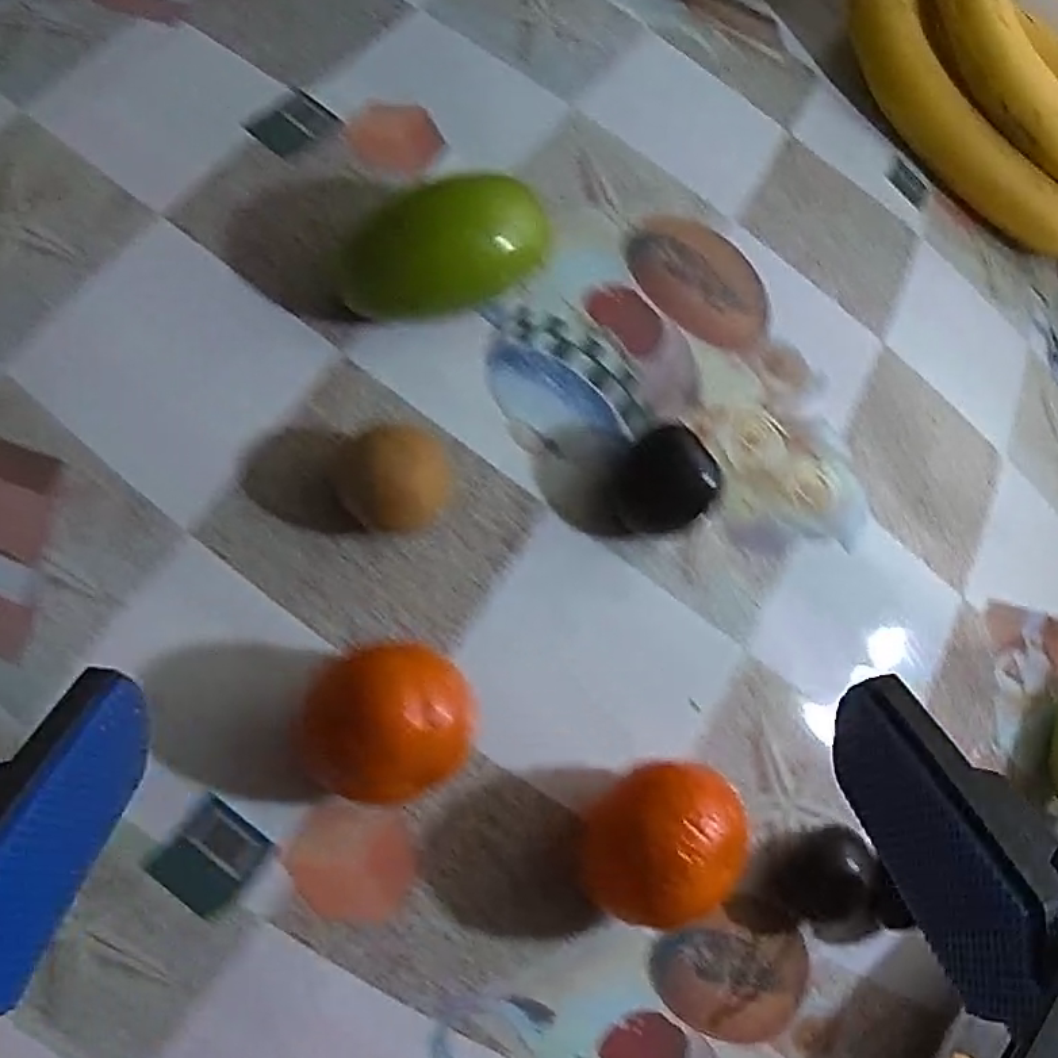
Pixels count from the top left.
Confirm or deny: the green mango at pixel column 441, row 246 is wider than 7 cm.
[1] No [2] Yes
Answer:
1
Which has the lower depth value, the green mango at pixel column 441, row 246 or the orange at pixel column 388, row 717?
[1] the green mango [2] the orange
Answer:
2
What's the spatial distance between the green mango at pixel column 441, row 246 and the orange at pixel column 388, row 717?
[1] 5 cm [2] 11 cm
Answer:
2
Tell me the actual length of the green mango at pixel column 441, row 246.
[1] 6 cm [2] 4 cm
Answer:
1
